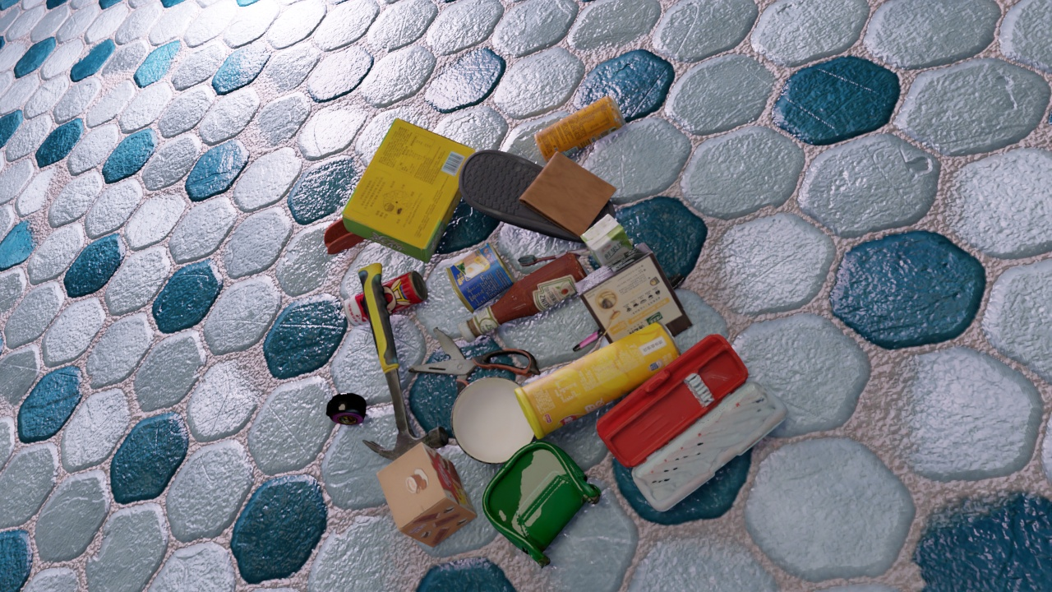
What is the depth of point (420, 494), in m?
0.97
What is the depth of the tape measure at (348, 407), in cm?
116.2
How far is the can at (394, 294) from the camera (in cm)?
124.4
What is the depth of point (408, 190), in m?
1.25
